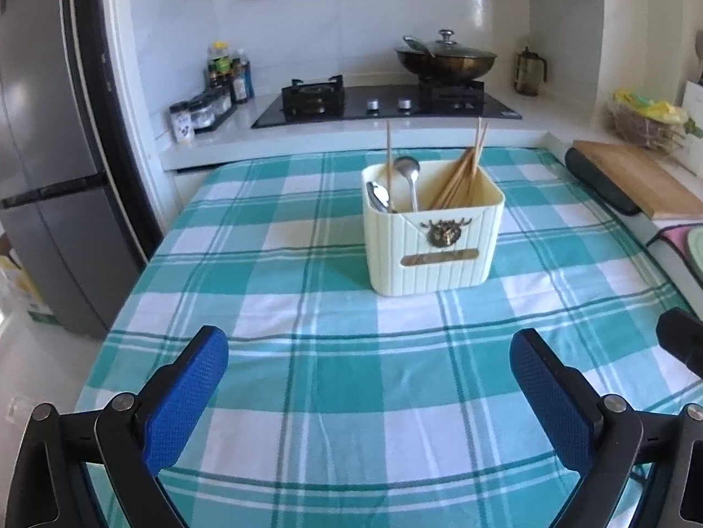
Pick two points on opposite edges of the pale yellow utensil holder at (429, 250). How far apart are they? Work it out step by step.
Actual size ≈ 15.9 cm
Edge pixels: (364, 232), (500, 222)
Size in pixels = √((500 - 364)² + (232 - 222)²) = 136 px
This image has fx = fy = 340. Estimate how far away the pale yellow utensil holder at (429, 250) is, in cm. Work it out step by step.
Depth = focal length × actual size / size in pixels = 340 × 15.9 / 136 = 39.8 cm
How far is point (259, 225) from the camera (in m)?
0.566
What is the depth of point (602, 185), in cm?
54.8
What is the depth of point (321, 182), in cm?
68.6
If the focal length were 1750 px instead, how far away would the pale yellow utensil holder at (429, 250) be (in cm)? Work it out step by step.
Depth = focal length × actual size / size in pixels = 1750 × 15.9 / 136 = 204.6 cm
